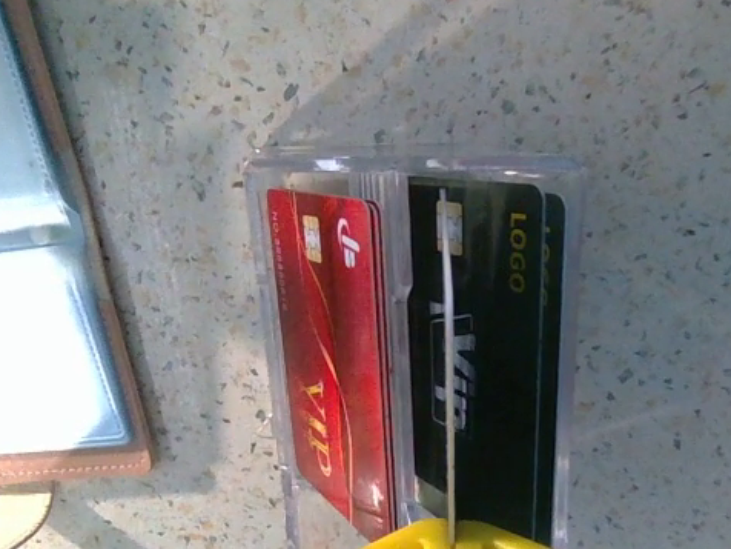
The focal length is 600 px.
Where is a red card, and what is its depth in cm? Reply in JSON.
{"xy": [326, 236], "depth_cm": 13.6}
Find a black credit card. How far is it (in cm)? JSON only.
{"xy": [496, 220], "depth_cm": 11.4}
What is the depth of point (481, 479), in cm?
13.0
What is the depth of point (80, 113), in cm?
16.6
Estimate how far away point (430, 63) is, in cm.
15.6
